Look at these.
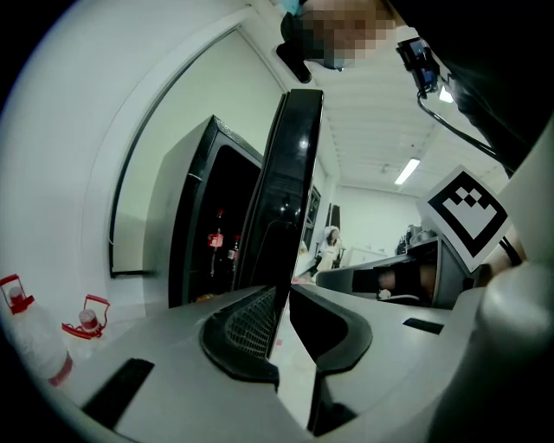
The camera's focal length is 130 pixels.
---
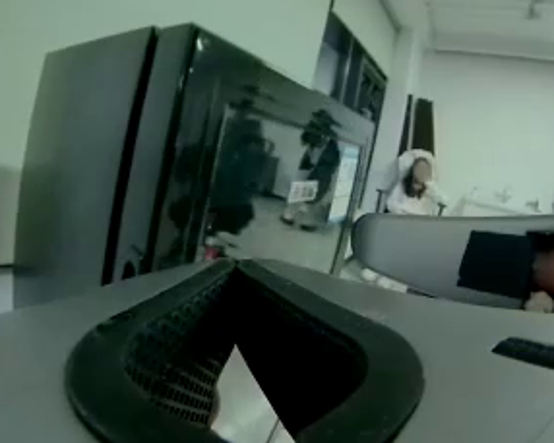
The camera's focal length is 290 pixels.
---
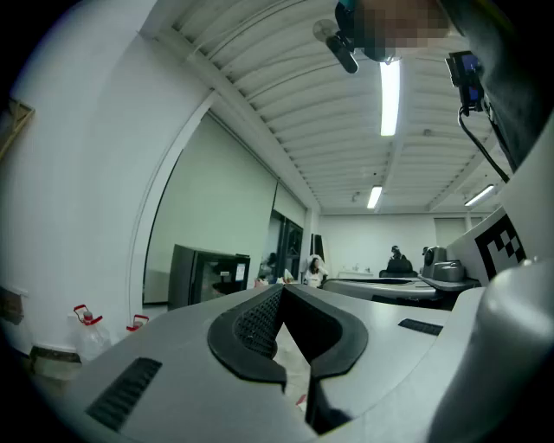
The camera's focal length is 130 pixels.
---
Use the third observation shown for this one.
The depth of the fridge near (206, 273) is 0.62 m.
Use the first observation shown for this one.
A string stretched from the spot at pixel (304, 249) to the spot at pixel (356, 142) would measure 2.71 m.
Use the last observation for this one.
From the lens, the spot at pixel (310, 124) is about 1.73 m away.
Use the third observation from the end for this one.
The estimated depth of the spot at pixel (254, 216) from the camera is 0.10 m.
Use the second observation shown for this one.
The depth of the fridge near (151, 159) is 0.16 m.
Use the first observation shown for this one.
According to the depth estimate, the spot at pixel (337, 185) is 4.17 m from the camera.
